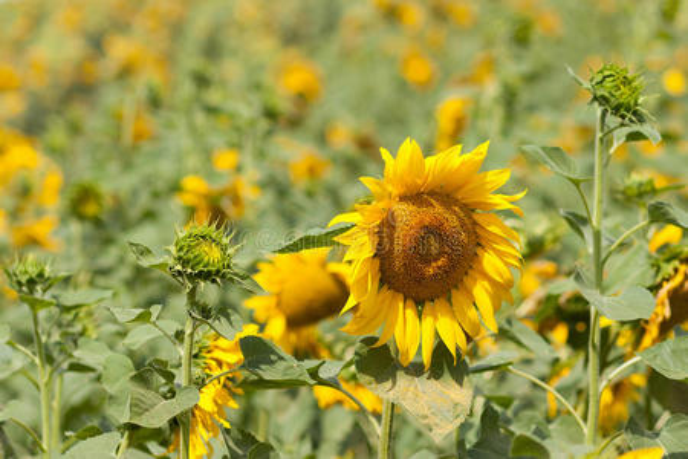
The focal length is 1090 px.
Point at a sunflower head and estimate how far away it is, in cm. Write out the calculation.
Position in the image: (430, 251)
Edge pixels: (404, 364), (453, 147)
Size in the image = √((453 − 404)² + (364 − 147)²) = 222 px
Real size ≈ 19.3 cm
Depth = focal length × real size ÷ size in the image = 1090 × 19.3 ÷ 222 = 94.8 cm
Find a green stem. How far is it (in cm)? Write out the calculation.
Position in the image: (598, 283)
Edge pixels: (592, 442), (601, 109)
Size in the image = √((601 − 592)² + (442 − 109)²) = 333 px
Real size ≈ 31.2 cm
Depth = focal length × real size ÷ size in the image = 1090 × 31.2 ÷ 333 = 102.1 cm
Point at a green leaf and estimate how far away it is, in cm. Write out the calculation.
Position in the image: (419, 386)
Edge pixels: (355, 355), (470, 409)
Size in the image = √((470 − 355)² + (409 − 355)²) = 127 px
Real size ≈ 10.8 cm
Depth = focal length × real size ÷ size in the image = 1090 × 10.8 ÷ 127 = 92.7 cm
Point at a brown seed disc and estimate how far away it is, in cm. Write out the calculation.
Position in the image: (425, 245)
Edge pixels: (404, 294), (448, 196)
Size in the image = √((448 − 404)² + (294 − 196)²) = 107 px
Real size ≈ 9.3 cm
Depth = focal length × real size ÷ size in the image = 1090 × 9.3 ÷ 107 = 94.7 cm
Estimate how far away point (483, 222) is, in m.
0.965
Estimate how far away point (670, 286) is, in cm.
107.4
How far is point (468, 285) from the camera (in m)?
0.965
